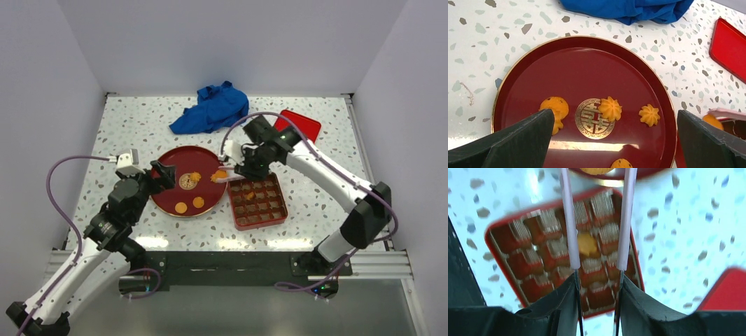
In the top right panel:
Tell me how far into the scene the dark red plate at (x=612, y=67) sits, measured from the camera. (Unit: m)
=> 0.424 m
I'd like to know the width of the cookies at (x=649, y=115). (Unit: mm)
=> 40 mm
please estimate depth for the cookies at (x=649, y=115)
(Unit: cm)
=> 40.0 cm
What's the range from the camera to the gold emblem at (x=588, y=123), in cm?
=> 35.3 cm
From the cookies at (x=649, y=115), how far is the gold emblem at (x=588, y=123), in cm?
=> 11.5 cm
